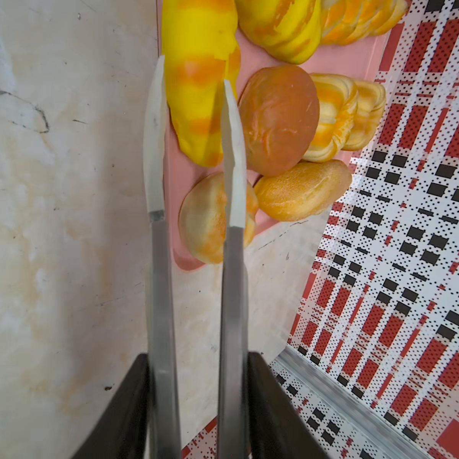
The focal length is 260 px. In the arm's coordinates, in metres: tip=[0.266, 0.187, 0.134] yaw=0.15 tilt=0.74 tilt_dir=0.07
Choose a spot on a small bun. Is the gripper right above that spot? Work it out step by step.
Small bun: at (203, 223)
Where the gripper would land: (67, 233)
Error right in the picture: about 0.092 m
Error up in the picture: about -0.013 m (measured in the arm's xy plane; from this camera angle, the point appears above the landing spot)
Picture right, in the arm's axes = (cos(yaw), sin(yaw)) = (cos(0.15), sin(0.15)) = (0.989, 0.149)
Picture up, in the arm's axes = (-sin(yaw), cos(yaw)) = (-0.149, 0.989)
Move = error right * picture right + error up * picture up = 0.092 * (0.989, 0.149) + (-0.013) * (-0.149, 0.989) = (0.093, 0.001) m
Goal = tip + move = (0.266, 0.187) + (0.093, 0.001) = (0.359, 0.188) m
Distance to move = sqrt(0.093^2 + 0.001^2) = 0.093 m
Lined up (within 0.02 m)? 0.093 >= 0.02, so no
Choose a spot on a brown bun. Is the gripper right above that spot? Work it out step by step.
Brown bun: at (280, 104)
Where the gripper would land: (67, 233)
Error right in the picture: about 0.168 m
Error up in the picture: about 0.066 m
Picture right, in the arm's axes = (cos(yaw), sin(yaw)) = (cos(0.15), sin(0.15)) = (0.989, 0.149)
Picture up, in the arm's axes = (-sin(yaw), cos(yaw)) = (-0.149, 0.989)
Move = error right * picture right + error up * picture up = 0.168 * (0.989, 0.149) + 0.066 * (-0.149, 0.989) = (0.156, 0.090) m
Goal = tip + move = (0.266, 0.187) + (0.156, 0.090) = (0.422, 0.277) m
Distance to move = sqrt(0.156^2 + 0.090^2) = 0.180 m
Lined up (within 0.02 m)? 0.180 >= 0.02, so no
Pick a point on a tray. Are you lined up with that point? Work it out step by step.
Tray: at (354, 61)
Where the gripper would land: (67, 233)
Error right in the picture: about 0.394 m
Error up in the picture: about 0.097 m
Picture right, in the arm's axes = (cos(yaw), sin(yaw)) = (cos(0.15), sin(0.15)) = (0.989, 0.149)
Picture up, in the arm's axes = (-sin(yaw), cos(yaw)) = (-0.149, 0.989)
Move = error right * picture right + error up * picture up = 0.394 * (0.989, 0.149) + 0.097 * (-0.149, 0.989) = (0.375, 0.155) m
Goal = tip + move = (0.266, 0.187) + (0.375, 0.155) = (0.641, 0.342) m
Distance to move = sqrt(0.375^2 + 0.155^2) = 0.406 m
Lined up (within 0.02 m)? 0.406 >= 0.02, so no
